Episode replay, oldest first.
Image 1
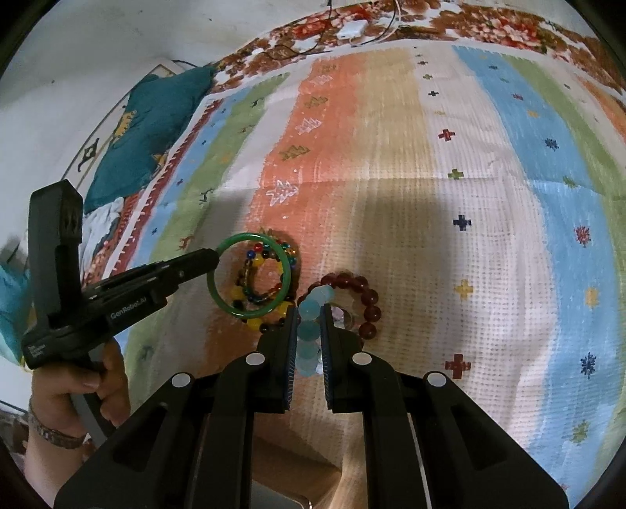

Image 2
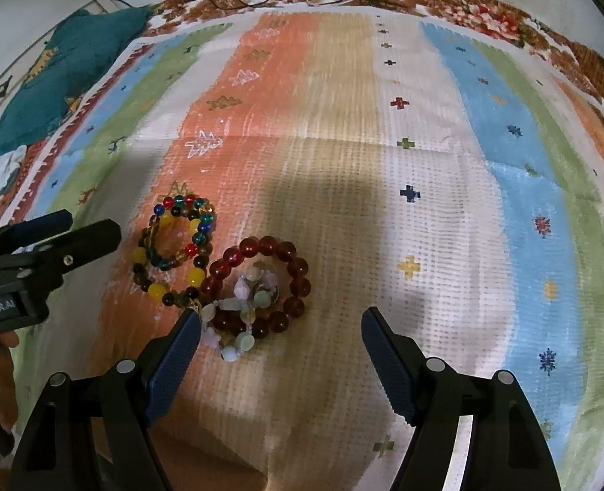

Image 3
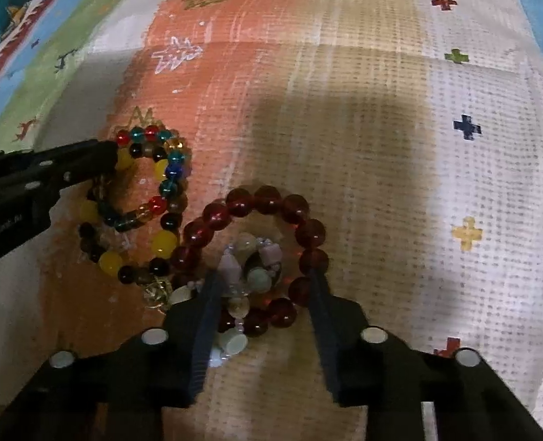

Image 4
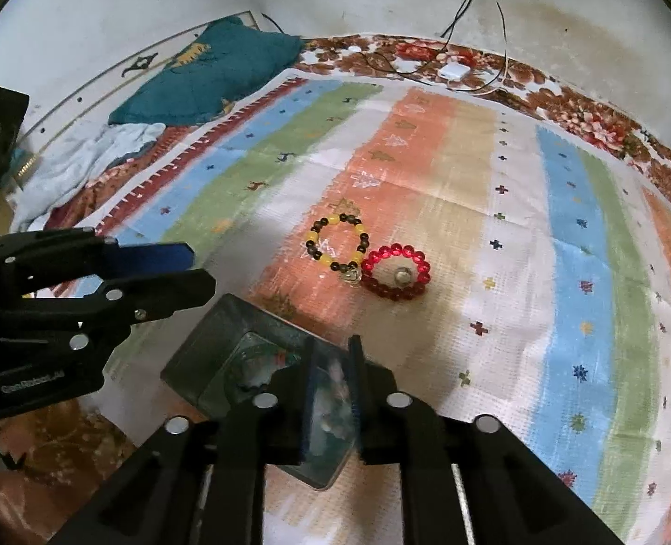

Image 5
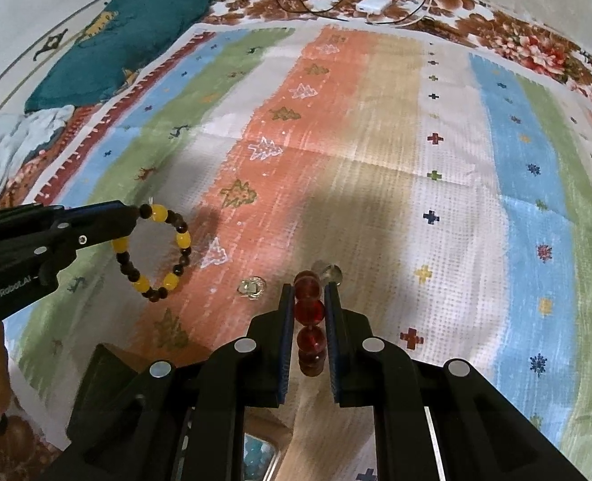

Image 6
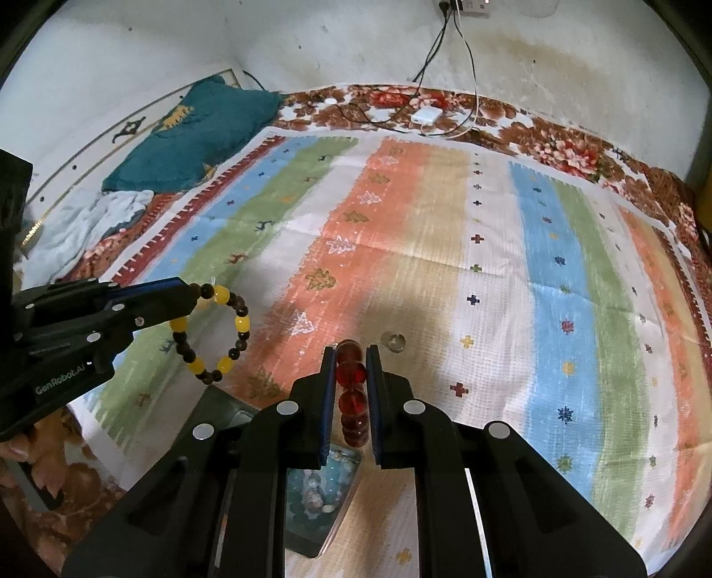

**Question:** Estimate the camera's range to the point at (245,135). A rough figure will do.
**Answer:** 69 centimeters

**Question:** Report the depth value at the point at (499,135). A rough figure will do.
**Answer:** 62 centimeters

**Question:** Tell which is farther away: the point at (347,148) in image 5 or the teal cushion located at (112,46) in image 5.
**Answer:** The teal cushion located at (112,46) in image 5

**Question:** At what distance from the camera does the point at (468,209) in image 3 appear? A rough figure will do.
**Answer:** 13 centimeters

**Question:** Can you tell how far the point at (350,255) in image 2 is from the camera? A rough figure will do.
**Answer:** 18 centimeters

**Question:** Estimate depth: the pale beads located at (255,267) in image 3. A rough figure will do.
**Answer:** 13 centimeters

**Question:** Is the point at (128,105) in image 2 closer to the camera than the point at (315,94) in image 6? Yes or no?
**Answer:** Yes

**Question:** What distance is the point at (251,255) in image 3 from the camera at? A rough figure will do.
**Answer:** 13 centimeters

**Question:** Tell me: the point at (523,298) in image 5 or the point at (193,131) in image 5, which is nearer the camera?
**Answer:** The point at (523,298) in image 5

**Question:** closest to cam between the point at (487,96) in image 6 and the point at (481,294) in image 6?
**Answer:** The point at (481,294) in image 6

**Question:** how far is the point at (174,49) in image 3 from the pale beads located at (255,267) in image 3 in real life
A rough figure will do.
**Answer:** 17 centimeters

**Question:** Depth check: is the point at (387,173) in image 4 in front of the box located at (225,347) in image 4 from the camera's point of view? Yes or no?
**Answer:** No

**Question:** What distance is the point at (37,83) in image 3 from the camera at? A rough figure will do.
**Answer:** 24 centimeters

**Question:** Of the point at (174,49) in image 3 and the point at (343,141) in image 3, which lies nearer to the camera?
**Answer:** The point at (343,141) in image 3

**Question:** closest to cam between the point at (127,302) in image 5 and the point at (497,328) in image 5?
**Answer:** The point at (497,328) in image 5

